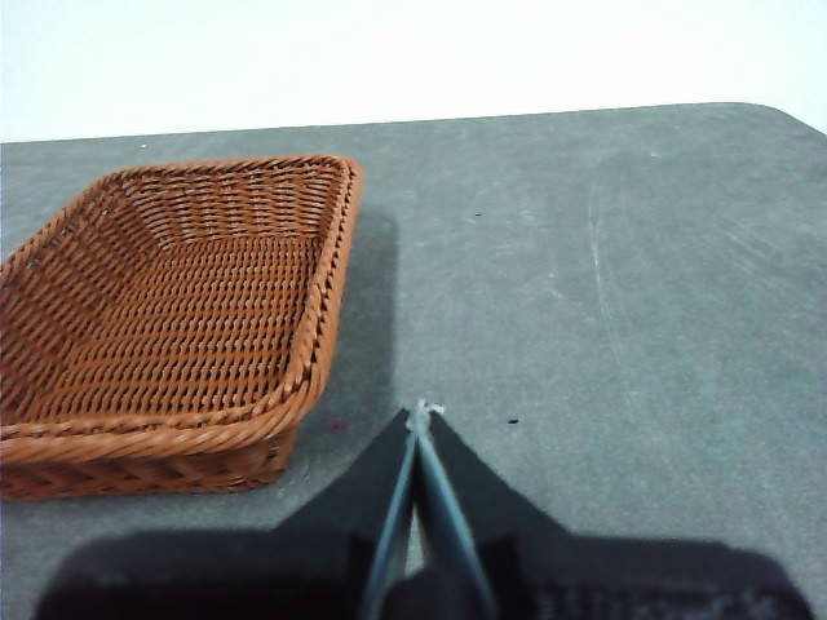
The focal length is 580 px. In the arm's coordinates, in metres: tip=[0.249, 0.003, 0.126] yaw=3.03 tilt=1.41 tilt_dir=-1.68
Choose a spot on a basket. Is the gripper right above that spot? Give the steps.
Basket: pixel (182, 324)
Spot straight below the gripper: below the image
Offset right in the image ≈ -0.150 m
Offset up in the image ≈ 0.200 m
Image right, in the arm's axes = (cos(yaw), sin(yaw)) = (cos(3.03), sin(3.03)) = (-0.994, 0.111)
Image up, in the arm's axes = (-sin(yaw), cos(yaw)) = (-0.111, -0.994)
Move = offset right × image right + offset up × image up = -0.150 × (-0.994, 0.111) + 0.200 × (-0.111, -0.994) = (0.127, -0.215) m
Target = tip + move = (0.249, 0.003) + (0.127, -0.215) = (0.376, -0.212) m
Distance to move = √(0.127² + (-0.215)²) = 0.250 m
Lined up (within 0.02 m)? 0.250 ≥ 0.02, so no
